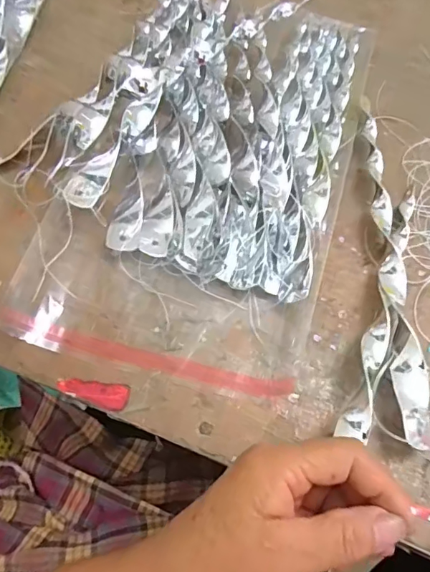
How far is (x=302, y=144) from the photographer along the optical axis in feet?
1.28

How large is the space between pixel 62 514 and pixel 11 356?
14.3 centimetres

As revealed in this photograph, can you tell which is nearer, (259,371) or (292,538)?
(292,538)

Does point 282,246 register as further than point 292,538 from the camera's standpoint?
Yes

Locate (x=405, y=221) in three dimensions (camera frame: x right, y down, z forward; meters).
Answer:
(0.148, -0.050, 0.362)

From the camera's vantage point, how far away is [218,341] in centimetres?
33.3

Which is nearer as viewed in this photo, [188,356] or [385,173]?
[188,356]

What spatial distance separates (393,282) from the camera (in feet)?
1.11

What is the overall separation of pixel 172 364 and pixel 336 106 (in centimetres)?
26.4

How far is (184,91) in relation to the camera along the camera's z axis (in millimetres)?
417

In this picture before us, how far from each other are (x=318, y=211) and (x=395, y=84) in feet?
0.57

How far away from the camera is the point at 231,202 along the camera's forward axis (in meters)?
0.35

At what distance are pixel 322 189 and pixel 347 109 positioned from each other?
9.3 cm

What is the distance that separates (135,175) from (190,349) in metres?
0.15

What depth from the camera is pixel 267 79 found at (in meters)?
0.41

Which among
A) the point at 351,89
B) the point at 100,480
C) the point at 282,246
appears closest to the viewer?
the point at 282,246

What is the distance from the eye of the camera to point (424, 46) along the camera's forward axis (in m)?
0.46

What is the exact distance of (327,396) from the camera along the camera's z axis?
315 millimetres

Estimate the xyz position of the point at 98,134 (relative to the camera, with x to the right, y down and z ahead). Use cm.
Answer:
(-9.0, -11.7, 37.5)

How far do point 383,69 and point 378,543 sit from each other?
40.4cm

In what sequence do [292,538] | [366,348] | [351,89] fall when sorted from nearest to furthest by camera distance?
[292,538], [366,348], [351,89]

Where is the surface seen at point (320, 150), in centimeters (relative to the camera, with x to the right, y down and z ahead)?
(8.6, -10.9, 38.3)

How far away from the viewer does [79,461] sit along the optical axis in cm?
39.9
